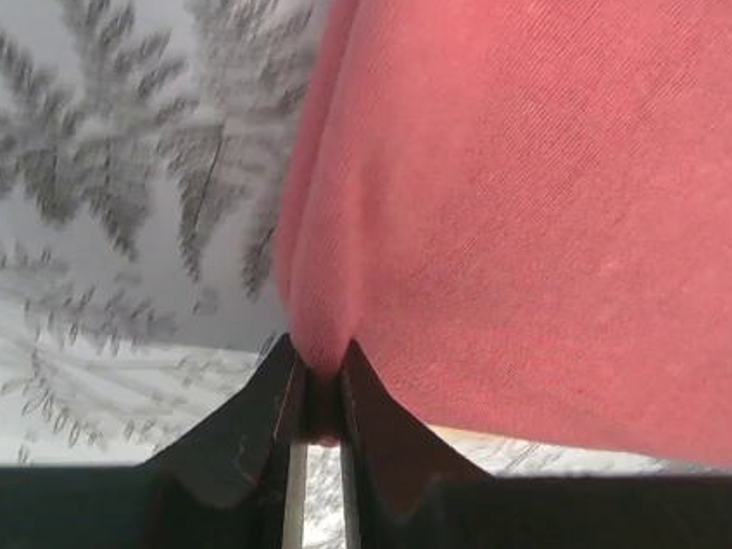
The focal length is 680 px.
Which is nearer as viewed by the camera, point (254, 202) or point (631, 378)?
point (254, 202)

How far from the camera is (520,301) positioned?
0.438 ft

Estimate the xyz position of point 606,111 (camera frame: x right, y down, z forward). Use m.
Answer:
(0.038, -0.026, 0.109)

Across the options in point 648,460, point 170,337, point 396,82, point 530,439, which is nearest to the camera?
point 396,82

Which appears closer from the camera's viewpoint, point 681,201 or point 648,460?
point 681,201

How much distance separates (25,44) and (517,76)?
0.244 ft

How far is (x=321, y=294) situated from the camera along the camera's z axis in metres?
0.115

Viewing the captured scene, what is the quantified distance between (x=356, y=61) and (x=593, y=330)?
0.079m

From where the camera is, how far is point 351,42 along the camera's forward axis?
0.094 m

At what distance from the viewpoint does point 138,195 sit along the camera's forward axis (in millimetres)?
119

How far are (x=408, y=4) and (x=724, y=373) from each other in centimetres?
11.4

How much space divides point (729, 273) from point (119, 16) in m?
0.120

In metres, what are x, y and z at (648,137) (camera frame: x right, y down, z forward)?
(0.046, -0.022, 0.113)

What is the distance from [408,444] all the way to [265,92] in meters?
0.060

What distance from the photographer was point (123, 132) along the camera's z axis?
111 mm

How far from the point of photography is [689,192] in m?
0.121

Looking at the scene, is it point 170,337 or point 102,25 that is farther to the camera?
point 170,337

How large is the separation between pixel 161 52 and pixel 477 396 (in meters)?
0.095

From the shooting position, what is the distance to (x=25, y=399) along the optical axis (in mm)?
151

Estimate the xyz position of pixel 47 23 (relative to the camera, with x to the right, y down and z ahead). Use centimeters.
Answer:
(-4.7, -3.7, 9.7)

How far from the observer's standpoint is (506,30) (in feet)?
0.322

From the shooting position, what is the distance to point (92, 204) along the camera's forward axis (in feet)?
0.390

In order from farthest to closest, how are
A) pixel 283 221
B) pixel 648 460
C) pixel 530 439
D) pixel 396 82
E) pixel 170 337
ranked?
pixel 648 460, pixel 530 439, pixel 170 337, pixel 283 221, pixel 396 82
